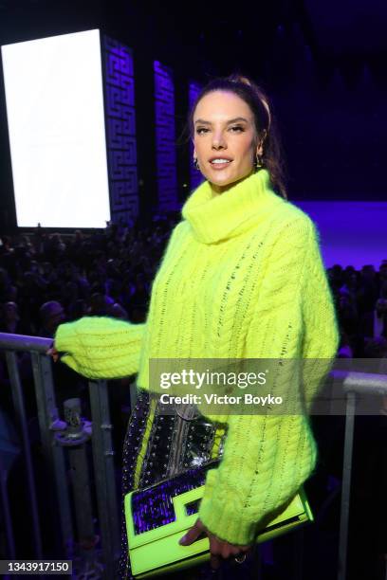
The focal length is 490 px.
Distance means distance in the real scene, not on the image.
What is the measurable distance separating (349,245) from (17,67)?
9.39 m

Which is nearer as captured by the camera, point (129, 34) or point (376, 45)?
point (129, 34)

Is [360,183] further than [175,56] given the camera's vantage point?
Yes

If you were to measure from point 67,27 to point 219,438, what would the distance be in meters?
12.1

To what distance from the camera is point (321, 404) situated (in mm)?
1488

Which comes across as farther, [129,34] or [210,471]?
[129,34]

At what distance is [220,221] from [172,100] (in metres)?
15.0

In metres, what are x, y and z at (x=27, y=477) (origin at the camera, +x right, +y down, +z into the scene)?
(-0.57, 0.65, 1.70)

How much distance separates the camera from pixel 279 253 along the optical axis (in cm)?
106

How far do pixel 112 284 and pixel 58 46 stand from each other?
7859 mm

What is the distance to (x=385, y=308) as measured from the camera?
15.6 feet

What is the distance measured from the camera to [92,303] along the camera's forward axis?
449cm

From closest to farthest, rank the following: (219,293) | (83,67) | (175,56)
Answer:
1. (219,293)
2. (83,67)
3. (175,56)

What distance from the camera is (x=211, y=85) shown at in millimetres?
1241

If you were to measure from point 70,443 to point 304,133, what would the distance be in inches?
955

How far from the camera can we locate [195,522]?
1105 mm

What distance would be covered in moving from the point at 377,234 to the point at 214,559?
50.5 feet

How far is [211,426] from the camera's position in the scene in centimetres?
119

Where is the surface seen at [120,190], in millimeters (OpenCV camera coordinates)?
(-1787, -2441, 12164)

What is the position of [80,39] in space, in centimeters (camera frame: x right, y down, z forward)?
(-251, -556, 1095)

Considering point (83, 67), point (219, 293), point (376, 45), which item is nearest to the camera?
point (219, 293)

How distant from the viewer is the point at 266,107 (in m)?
1.24

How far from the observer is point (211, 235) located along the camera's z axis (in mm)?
1194
